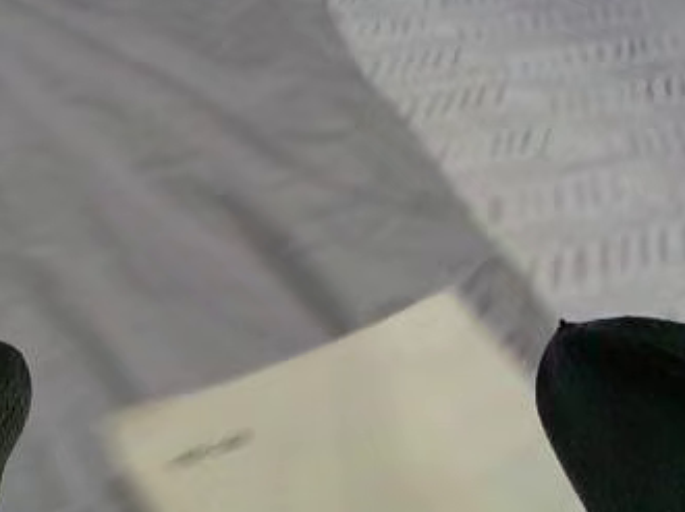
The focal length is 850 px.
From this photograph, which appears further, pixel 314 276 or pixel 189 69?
pixel 189 69

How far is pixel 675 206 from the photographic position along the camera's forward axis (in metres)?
0.64

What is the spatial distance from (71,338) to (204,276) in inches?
3.55

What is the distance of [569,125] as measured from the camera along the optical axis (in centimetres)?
71.7

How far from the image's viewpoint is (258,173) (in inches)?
22.30

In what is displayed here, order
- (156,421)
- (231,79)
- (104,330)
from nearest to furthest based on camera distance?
(156,421) < (104,330) < (231,79)

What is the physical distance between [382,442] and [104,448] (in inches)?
5.10

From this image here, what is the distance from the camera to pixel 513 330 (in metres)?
0.47

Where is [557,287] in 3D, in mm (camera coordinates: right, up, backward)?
(135, -21, -555)

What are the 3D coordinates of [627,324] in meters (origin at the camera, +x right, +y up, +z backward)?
(0.031, -0.008, -0.097)

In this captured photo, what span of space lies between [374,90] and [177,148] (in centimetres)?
19.4

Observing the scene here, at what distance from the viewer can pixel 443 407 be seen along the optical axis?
0.41 meters

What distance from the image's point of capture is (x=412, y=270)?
19.86 inches

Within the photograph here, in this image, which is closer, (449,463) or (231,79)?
(449,463)

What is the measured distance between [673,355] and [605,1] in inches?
35.48

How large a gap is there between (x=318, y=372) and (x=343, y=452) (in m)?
0.05

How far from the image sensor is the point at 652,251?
1.941ft

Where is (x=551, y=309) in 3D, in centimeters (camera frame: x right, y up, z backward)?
(12.6, -3.4, -53.2)

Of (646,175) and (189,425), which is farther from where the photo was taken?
(646,175)

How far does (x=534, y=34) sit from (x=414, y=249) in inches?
15.96

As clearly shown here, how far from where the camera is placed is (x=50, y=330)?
0.44 m

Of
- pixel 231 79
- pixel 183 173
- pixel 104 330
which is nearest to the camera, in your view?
pixel 104 330

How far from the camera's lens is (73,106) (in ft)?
2.02
